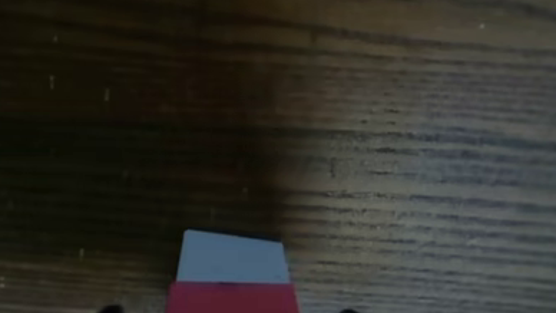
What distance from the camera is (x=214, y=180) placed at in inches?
4.53

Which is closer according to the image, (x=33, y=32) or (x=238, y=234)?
(x=33, y=32)

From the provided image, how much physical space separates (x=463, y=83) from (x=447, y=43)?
10 mm

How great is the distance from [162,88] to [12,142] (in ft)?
0.130

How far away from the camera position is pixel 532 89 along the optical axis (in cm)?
11.7

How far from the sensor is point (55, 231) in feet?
0.375

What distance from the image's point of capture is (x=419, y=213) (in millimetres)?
124

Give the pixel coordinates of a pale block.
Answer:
(234, 257)

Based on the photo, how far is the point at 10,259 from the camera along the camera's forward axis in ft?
0.378

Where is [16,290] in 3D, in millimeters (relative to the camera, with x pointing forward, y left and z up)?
(118, 71, -37)

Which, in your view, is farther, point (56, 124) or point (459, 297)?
point (459, 297)

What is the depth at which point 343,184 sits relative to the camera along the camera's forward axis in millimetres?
119

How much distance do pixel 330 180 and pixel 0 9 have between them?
0.087m

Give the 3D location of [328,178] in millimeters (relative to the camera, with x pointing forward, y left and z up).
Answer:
(118, -12, -6)

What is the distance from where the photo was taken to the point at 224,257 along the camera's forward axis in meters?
0.110

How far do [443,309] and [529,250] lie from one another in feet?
0.090

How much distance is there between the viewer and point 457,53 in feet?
0.368
